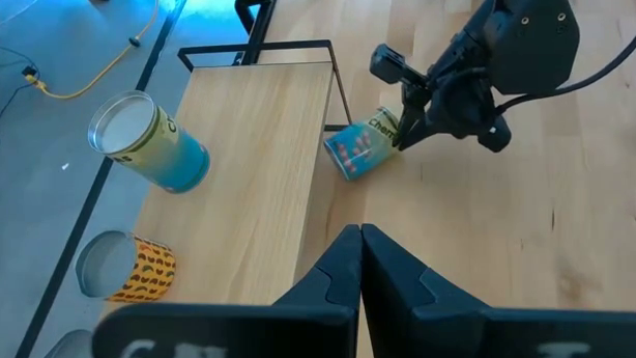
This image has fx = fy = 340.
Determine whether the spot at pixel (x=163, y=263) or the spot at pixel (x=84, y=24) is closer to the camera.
the spot at pixel (x=163, y=263)

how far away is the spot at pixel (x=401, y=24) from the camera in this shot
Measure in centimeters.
about 60.4 cm

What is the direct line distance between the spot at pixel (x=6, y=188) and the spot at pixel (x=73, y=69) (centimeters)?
about 88.3 cm

